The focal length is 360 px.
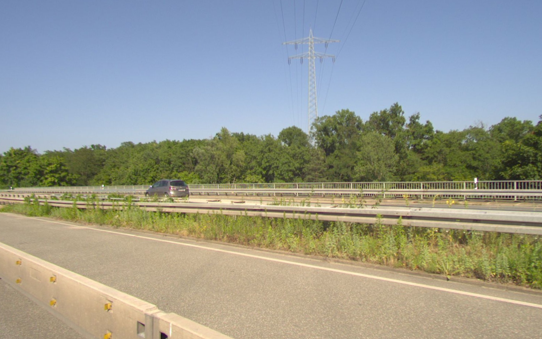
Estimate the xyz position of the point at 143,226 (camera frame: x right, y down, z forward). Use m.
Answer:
(-4.20, 1.82, 12.06)

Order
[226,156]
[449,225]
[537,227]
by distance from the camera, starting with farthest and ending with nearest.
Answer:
[226,156] → [449,225] → [537,227]

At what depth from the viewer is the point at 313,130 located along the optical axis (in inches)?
3135

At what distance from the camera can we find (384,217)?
23.9ft

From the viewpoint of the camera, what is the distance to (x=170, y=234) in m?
10.8

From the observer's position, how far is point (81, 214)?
17.5 m

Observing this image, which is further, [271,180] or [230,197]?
[271,180]

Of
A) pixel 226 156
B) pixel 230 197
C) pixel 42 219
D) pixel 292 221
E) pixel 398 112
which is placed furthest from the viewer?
pixel 398 112

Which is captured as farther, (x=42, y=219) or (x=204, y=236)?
(x=42, y=219)

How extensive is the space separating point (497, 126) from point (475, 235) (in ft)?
245

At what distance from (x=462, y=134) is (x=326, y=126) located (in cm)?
2667

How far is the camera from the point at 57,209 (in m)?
19.8

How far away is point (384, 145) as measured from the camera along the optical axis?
64725 millimetres

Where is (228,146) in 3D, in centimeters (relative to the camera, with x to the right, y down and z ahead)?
(-792, -407, 6851)

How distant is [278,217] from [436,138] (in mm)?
75483

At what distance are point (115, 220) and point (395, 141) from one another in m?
64.3

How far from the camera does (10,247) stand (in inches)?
392

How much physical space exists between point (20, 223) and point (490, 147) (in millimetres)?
67815

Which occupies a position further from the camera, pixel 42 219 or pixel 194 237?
pixel 42 219

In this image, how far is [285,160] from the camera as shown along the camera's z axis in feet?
222

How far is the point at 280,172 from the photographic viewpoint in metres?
66.3

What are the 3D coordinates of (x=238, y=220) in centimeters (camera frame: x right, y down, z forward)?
(-92, 143, 1054)

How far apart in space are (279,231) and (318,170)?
5849 cm
